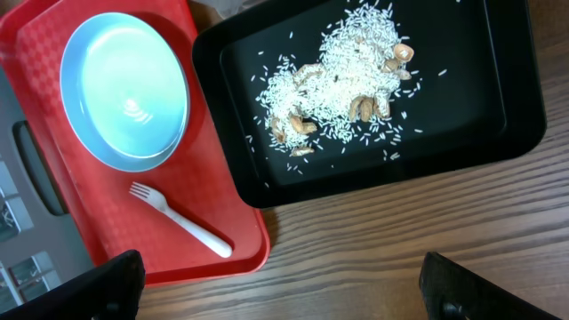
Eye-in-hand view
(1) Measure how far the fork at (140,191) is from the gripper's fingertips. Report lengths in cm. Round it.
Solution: 35 centimetres
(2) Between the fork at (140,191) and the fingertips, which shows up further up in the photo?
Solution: the fork at (140,191)
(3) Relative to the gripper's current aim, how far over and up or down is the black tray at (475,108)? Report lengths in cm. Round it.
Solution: right by 17 centimetres, then up by 1 centimetre
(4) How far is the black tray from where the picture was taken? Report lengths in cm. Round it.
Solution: 26 centimetres
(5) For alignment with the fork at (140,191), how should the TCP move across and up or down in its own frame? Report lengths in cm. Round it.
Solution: left by 19 centimetres, then down by 13 centimetres
